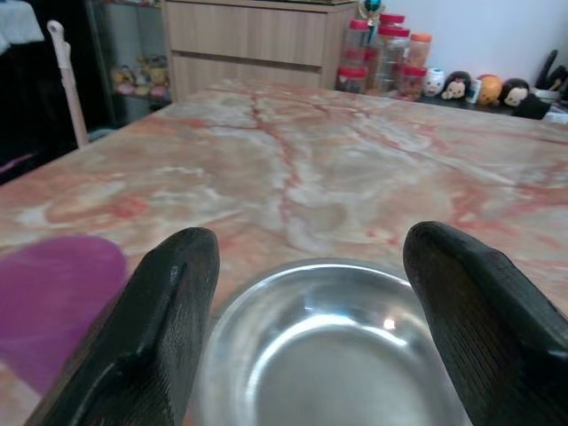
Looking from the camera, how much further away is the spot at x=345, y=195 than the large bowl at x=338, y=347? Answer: 191 mm.
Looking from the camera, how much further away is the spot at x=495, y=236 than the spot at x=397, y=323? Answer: 137 mm.
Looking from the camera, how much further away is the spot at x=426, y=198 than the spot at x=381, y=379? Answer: 217 mm.
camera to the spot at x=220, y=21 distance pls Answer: 1145 mm.
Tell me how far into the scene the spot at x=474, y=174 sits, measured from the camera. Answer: 520 mm.
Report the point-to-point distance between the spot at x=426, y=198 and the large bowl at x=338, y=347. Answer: 270 mm.
